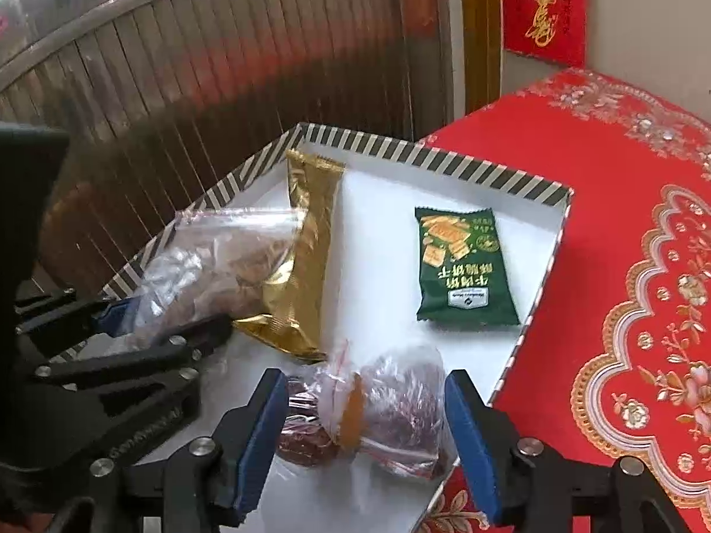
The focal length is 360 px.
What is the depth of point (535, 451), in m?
0.071
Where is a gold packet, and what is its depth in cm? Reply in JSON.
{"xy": [293, 292], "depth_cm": 17.2}
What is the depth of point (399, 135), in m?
0.595
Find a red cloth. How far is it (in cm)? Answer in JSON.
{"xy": [628, 231], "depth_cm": 21.2}
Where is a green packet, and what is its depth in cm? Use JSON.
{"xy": [462, 274], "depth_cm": 19.0}
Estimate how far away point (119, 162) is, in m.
0.312
